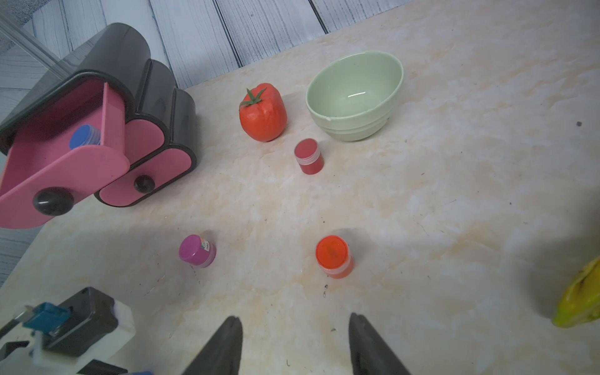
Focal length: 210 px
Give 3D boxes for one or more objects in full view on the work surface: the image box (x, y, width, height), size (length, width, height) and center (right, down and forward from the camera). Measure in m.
- orange jar: [316, 235, 38, 44], [0.031, 0.030, 0.033], [0.035, 0.065, 0.202] m
- purple jar: [179, 234, 38, 34], [0.030, 0.026, 0.034], [-0.127, 0.077, 0.261] m
- red jar: [294, 138, 30, 37], [0.031, 0.027, 0.033], [0.013, -0.034, 0.277] m

